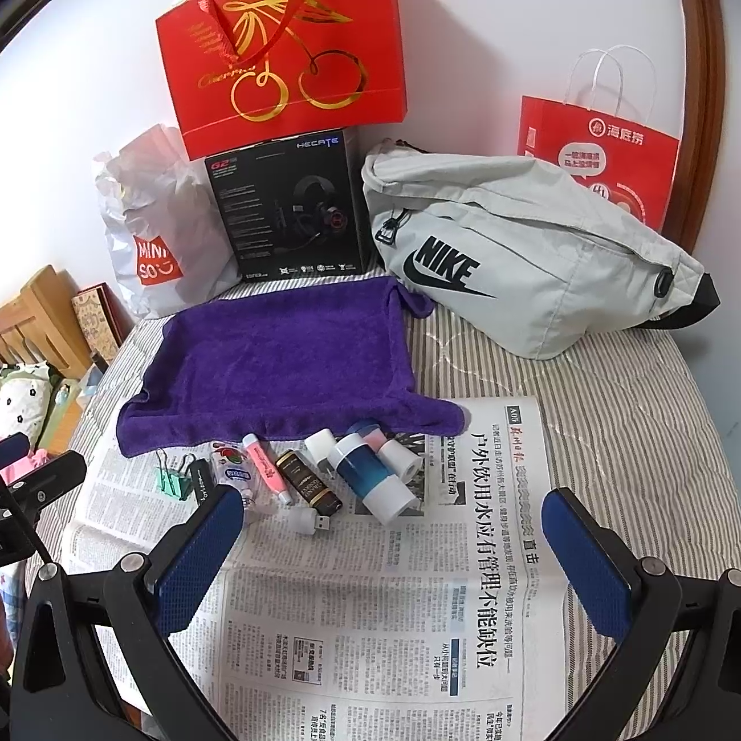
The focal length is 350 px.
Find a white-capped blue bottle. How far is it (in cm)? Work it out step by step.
Location: (381, 489)
Endpoints: (337, 442), (400, 512)
Apparent span = √((400 - 337)² + (512 - 442)²) = 94 px
Physical span ≈ 7.7 cm
Depth = focal length × physical span / apparent span = 350 × 7.7 / 94 = 28.7 cm
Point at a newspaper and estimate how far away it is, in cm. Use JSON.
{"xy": [422, 628], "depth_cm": 21.8}
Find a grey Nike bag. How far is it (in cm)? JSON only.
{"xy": [504, 240], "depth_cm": 32.8}
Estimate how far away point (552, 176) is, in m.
0.293
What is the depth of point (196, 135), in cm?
33.4
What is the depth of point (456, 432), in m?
0.326
